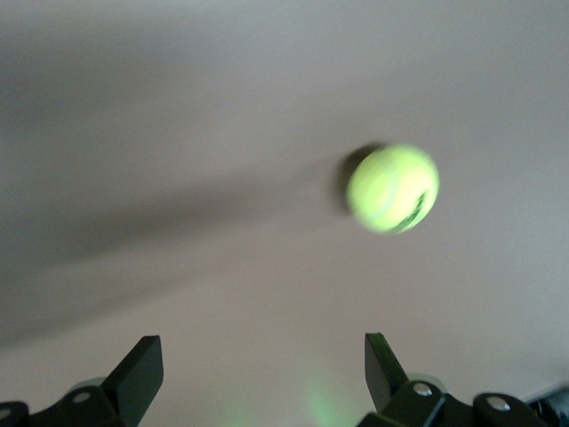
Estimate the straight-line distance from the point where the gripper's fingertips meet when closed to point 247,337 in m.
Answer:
0.22

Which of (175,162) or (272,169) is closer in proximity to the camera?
(175,162)

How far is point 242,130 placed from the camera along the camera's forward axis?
0.847 feet

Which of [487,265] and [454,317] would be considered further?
[454,317]

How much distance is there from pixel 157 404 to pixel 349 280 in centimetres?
25.7

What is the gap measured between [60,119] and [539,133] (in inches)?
16.76

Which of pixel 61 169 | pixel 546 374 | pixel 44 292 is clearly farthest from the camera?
pixel 546 374

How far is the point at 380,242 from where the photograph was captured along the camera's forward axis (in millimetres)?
360

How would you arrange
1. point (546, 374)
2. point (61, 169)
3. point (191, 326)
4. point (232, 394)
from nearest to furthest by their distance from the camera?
point (61, 169) < point (191, 326) < point (232, 394) < point (546, 374)

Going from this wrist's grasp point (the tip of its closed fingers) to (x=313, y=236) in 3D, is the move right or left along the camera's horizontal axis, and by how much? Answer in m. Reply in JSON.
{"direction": "right", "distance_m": 0.036}

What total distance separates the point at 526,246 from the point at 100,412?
1.657 ft

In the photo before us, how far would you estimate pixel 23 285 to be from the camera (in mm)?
267

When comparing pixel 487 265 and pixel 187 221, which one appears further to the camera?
pixel 487 265

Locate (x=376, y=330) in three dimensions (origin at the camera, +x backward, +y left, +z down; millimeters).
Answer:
(-438, -115, 147)

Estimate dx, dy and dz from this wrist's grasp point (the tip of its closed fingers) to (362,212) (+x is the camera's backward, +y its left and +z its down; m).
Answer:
(-0.115, -0.072, -0.062)

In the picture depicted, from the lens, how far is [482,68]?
29.2cm

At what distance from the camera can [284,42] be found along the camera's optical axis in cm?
23.5

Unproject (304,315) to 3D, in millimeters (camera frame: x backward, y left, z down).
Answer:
(-383, -20, 112)

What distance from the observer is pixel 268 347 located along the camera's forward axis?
1.284 feet

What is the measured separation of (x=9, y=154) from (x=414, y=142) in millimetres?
309

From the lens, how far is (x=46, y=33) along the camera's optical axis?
195 millimetres

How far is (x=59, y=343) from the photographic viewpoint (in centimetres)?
30.5

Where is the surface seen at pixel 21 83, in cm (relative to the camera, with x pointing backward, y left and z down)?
(-20.4, 15.8, -7.9)

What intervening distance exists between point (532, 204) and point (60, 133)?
476 mm

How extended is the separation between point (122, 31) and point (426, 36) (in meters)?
0.22

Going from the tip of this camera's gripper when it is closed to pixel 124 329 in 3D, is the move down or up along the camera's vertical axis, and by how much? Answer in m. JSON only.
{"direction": "down", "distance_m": 0.047}

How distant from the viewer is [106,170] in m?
0.24
